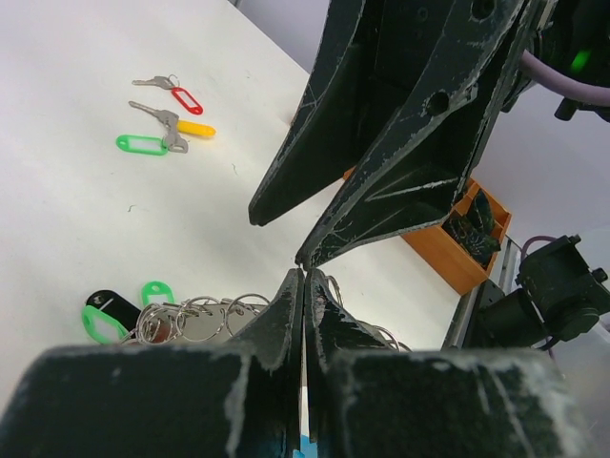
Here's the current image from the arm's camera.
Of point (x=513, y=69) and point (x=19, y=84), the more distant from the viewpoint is point (x=19, y=84).
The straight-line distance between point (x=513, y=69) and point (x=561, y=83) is 23 mm.
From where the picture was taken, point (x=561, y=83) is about 152 mm away.
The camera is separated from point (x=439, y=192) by 173 mm.
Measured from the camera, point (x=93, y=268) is 268 mm away.
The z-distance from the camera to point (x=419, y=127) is 137 mm.
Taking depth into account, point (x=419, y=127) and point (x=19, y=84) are 382 mm apart.
